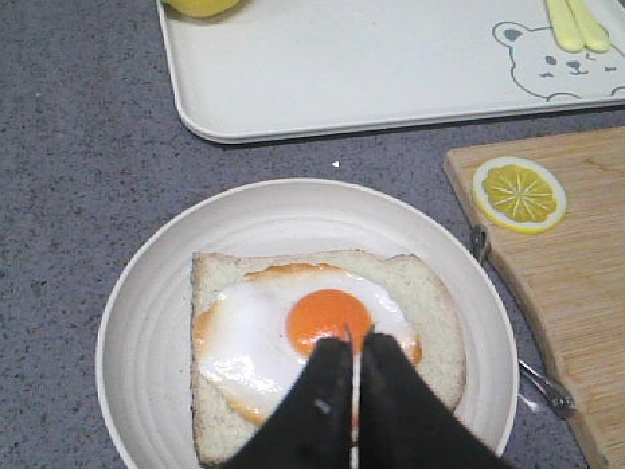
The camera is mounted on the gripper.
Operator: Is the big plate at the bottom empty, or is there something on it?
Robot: It isn't empty; it holds a slice of bread with a fried egg on top.
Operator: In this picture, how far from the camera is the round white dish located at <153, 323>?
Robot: 33.6 centimetres
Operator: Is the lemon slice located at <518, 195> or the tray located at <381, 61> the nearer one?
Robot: the lemon slice
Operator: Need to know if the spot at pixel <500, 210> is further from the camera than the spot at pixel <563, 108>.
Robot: no
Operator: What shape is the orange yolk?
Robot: Round, slightly oval
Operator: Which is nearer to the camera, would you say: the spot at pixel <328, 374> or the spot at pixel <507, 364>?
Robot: the spot at pixel <328, 374>
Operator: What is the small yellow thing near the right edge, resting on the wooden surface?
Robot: It looks like a slice of lemon.
